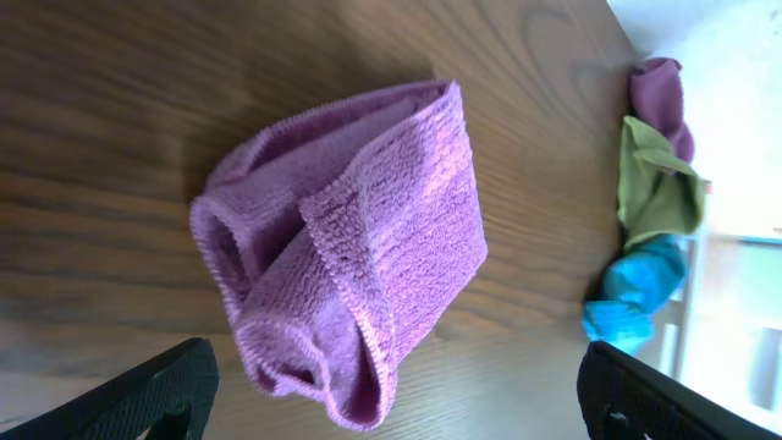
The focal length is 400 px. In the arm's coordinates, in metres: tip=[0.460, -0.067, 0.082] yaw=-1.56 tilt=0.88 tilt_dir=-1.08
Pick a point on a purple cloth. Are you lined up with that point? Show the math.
Purple cloth: at (337, 226)
Where the gripper would land if lowered straight down: (296, 321)
Gap right in the picture ≈ 0.014 m
Gap up in the picture ≈ 0.028 m
Picture right, in the arm's axes = (cos(yaw), sin(yaw)) = (cos(-1.56), sin(-1.56)) = (0.011, -1.000)
Picture up, in the arm's axes = (-sin(yaw), cos(yaw)) = (1.000, 0.011)
Move = gap right * picture right + gap up * picture up = 0.014 * (0.011, -1.000) + 0.028 * (1.000, 0.011) = (0.028, -0.014) m
Target = tip + move = (0.460, -0.067) + (0.028, -0.014) = (0.488, -0.081) m
Distance to move = sqrt(0.028^2 + (-0.014)^2) = 0.031 m
Lined up (within 0.02 m)? 0.031 >= 0.02, so no
